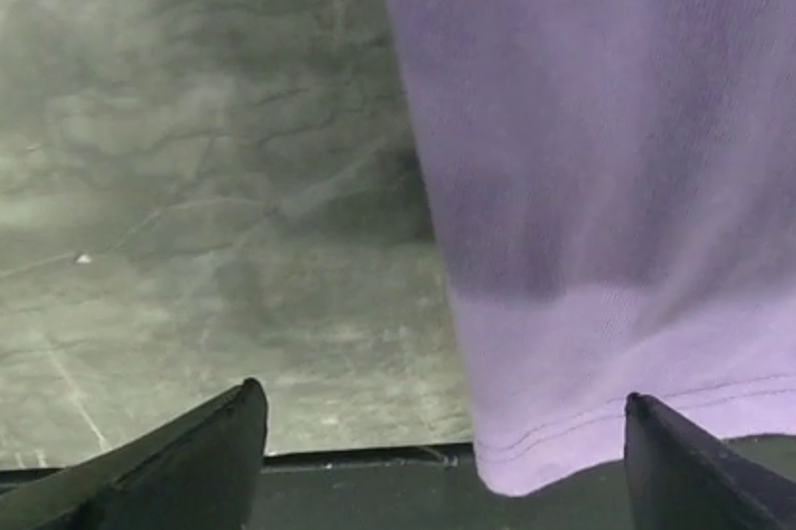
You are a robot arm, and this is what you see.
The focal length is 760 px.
Prompt: How far apart are the fingertips and the purple cloth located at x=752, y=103? A rough figure will do.
Response: About 3 in

